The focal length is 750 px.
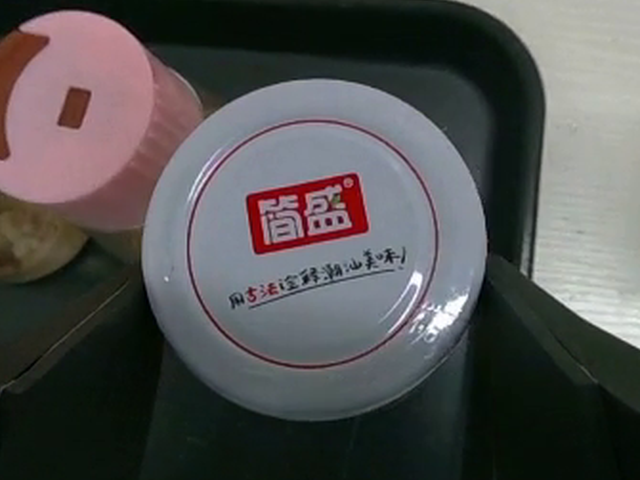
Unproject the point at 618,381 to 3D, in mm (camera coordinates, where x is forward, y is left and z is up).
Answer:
(85, -34, -16)

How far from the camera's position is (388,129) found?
131 mm

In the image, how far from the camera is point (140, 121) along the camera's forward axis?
16.8 centimetres

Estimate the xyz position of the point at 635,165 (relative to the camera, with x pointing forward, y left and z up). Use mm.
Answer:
(252, -108, 26)

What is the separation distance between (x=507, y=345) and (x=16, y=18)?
0.248 meters

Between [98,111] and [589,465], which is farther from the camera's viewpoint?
[98,111]

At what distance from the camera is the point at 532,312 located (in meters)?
0.111

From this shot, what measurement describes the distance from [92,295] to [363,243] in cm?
4.6

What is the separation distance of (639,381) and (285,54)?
0.714 feet

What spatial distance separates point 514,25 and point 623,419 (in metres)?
0.221

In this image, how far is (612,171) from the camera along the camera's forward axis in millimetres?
253

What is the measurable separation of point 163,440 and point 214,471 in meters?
0.021

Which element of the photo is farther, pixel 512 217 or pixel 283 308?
pixel 512 217

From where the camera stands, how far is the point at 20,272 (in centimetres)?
26.6

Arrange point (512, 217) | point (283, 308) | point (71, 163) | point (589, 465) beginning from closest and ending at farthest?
point (589, 465) < point (283, 308) < point (71, 163) < point (512, 217)

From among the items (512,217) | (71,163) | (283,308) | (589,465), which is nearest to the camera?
(589,465)

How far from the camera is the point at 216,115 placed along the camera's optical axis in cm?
13.4

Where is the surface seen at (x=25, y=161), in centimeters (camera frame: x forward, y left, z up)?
(17.0, 6.6, 1.8)

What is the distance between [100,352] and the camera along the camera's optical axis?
4.44 inches

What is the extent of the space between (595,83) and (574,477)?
0.663 ft

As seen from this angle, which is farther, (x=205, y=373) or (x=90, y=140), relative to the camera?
(x=90, y=140)

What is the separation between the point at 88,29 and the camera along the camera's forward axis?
17.2 centimetres

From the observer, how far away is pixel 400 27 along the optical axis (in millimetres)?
257
